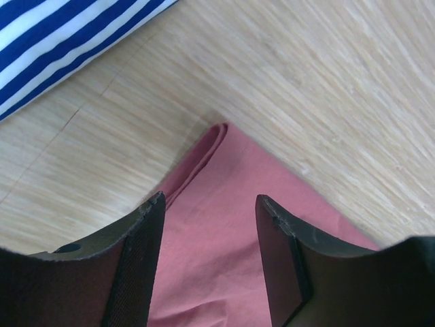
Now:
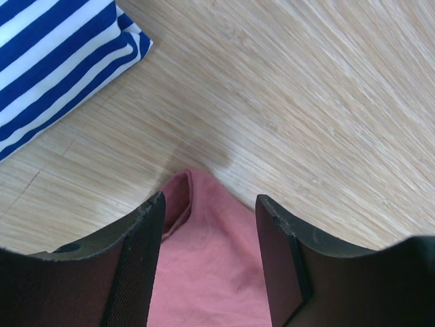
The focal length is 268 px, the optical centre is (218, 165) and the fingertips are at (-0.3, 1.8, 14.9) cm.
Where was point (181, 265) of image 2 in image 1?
[200, 219]
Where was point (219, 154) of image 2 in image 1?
[247, 104]
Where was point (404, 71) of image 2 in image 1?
[417, 34]
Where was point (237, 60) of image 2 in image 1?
[268, 11]
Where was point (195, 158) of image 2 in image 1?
[226, 107]
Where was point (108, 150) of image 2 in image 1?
[145, 93]
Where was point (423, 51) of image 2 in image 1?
out of view
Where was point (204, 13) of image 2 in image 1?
out of view
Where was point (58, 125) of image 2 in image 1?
[99, 61]
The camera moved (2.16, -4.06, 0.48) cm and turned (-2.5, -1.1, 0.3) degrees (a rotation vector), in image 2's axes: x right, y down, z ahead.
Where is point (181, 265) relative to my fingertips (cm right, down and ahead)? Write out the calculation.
In image 1: (200, 219)
Lens distortion: small
With the camera's turn undone = (200, 219) rotated by (2.5, 1.1, -0.3) degrees = (206, 207)
Parallax in y = 207 - 265 = -58 px
Pixels from centre = 207 - 165 = 42 px
Depth = (focal length × move down - pixels from centre × move ahead) / parallax = (268 × (-4.06) - 42 × 0.48) / (-58) = (-1088.08 - 20.16) / (-58) = -1108.24 / (-58) = 19.1 cm
Right of the camera = (x - centre x) × depth / focal length = (181 - 218) × 19.1 / 268 = -2.6 cm
Down from the camera = (y - centre y) × depth / focal length = (265 - 165) × 19.1 / 268 = 7.1 cm
From the fingertips = (right, down, depth) - fingertips = (-2.6, 7.1, 19.1) - (-0.3, 1.8, 14.9) = (-2.3, 5.3, 4.2) cm
If I closed now, would that point be between the fingertips? no
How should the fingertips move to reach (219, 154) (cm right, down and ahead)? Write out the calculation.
In image 1: (247, 104)
Lens distortion: small
With the camera's turn undone = (247, 104) rotated by (2.5, 1.1, -0.3) degrees = (252, 91)
Parallax in y = 91 - 154 = -63 px
Pixels from centre = 91 - 165 = -74 px
Depth = (focal length × move down - pixels from centre × move ahead) / parallax = (268 × (-4.06) - (-74) × 0.48) / (-63) = (-1088.08 - (-35.52)) / (-63) = -1052.56 / (-63) = 16.7 cm
Right of the camera = (x - centre x) × depth / focal length = (219 - 218) × 16.7 / 268 = 0.1 cm
Down from the camera = (y - centre y) × depth / focal length = (154 - 165) × 16.7 / 268 = -0.7 cm
From the fingertips = (right, down, depth) - fingertips = (0.1, -0.7, 16.7) - (-0.3, 1.8, 14.9) = (0.4, -2.5, 1.8) cm
If I closed now, would that point be between the fingertips? no
